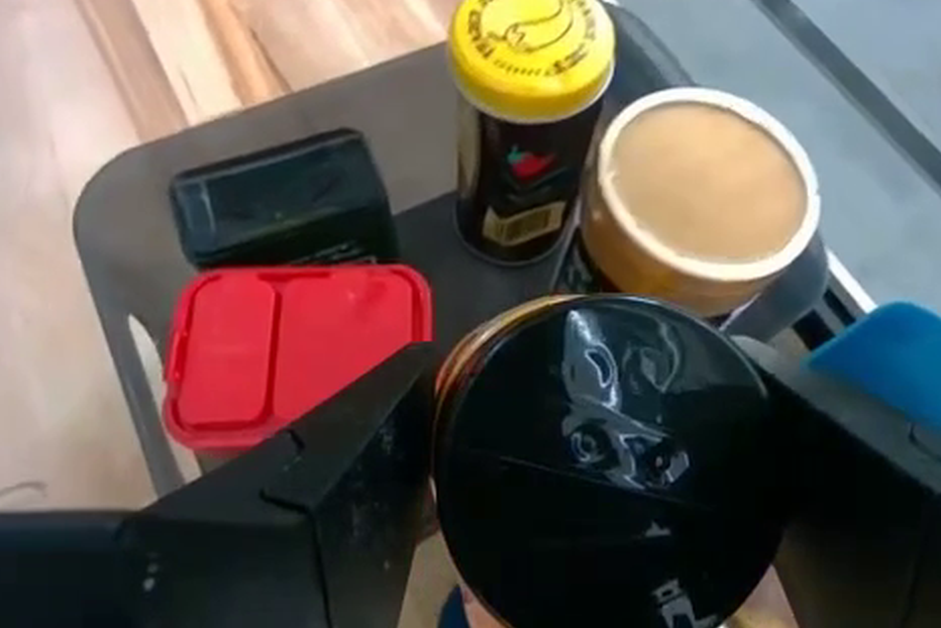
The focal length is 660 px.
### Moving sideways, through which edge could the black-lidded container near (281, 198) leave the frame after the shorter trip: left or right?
left

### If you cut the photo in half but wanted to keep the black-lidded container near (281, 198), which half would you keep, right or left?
left

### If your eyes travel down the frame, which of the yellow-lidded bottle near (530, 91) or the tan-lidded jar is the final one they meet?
the tan-lidded jar

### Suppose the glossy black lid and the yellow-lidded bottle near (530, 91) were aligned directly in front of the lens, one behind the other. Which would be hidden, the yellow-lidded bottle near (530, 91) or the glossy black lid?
the yellow-lidded bottle

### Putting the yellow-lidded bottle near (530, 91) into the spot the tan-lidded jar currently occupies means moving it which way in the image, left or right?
right

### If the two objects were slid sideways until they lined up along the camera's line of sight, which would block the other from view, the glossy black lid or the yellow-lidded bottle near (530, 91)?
the glossy black lid

